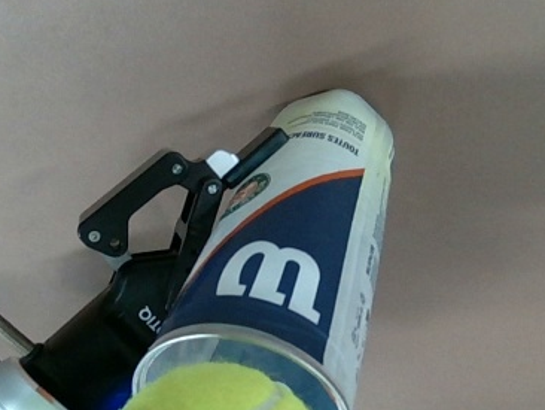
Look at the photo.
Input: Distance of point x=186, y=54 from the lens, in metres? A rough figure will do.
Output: 0.35 metres
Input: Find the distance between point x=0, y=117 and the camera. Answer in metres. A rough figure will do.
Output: 0.41 metres
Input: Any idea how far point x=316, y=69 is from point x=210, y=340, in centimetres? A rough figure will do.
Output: 20 centimetres
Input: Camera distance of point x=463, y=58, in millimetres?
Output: 314 millimetres
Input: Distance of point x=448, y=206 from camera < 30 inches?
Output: Yes
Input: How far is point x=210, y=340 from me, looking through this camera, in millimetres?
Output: 176 millimetres
